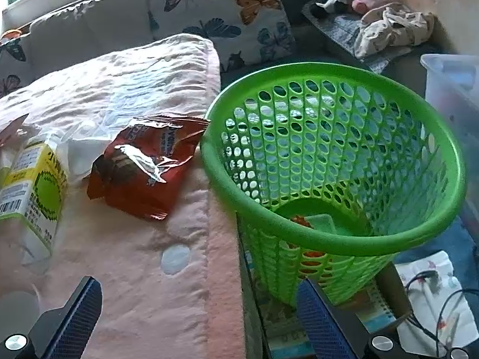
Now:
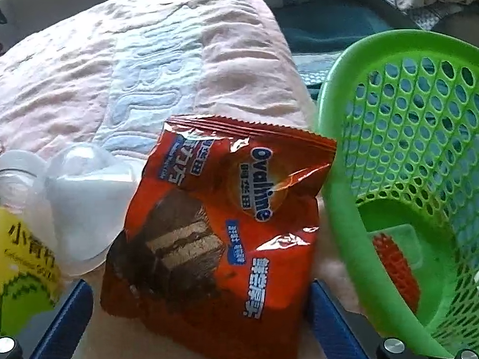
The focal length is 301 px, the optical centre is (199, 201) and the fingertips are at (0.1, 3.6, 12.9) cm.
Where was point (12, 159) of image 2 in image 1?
[50, 130]
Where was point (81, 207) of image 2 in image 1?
[83, 150]
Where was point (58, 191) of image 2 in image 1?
[72, 143]
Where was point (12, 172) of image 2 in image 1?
[50, 134]
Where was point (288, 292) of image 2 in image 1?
[169, 176]
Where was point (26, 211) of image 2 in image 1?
[56, 149]
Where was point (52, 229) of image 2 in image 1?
[67, 161]
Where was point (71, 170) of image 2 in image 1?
[82, 133]
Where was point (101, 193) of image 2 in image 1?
[95, 144]
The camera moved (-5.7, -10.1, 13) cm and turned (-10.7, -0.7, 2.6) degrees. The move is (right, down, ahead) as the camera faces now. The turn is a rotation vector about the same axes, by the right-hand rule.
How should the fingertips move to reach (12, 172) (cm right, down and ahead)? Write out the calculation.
In image 1: (50, 134)
Lens distortion: too large to triangulate
Estimated depth ≈ 14.6 cm
Right of the camera ≈ -10.5 cm
Down from the camera ≈ -1.7 cm
From the fingertips = (right, down, depth) − fingertips = (-10.5, -1.7, 14.6) − (0.1, 3.6, 12.9) = (-10.6, -5.3, 1.7) cm
Between the fingers? no
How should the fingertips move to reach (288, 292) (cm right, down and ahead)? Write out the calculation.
In image 1: (169, 176)
Lens distortion: small
With the camera's turn undone = (169, 176) rotated by (10.7, 0.7, -2.6) degrees = (169, 119)
Shift in y = 119 − 292 = -173 px
Pixels from centre = 119 − 201 = -82 px
Depth = (focal length × move down − pixels from centre × move ahead) / shift = (301 × (-10.1) − (-82) × 13) / (-173) = (-3040.1 − (-1066)) / (-173) = -1974.1 / (-173) = 11.4 cm
Right of the camera ≈ 3.6 cm
Down from the camera ≈ 3.7 cm
From the fingertips = (right, down, depth) − fingertips = (3.6, 3.7, 11.4) − (0.1, 3.6, 12.9) = (3.5, 0.1, -1.5) cm
Between the fingers? maybe
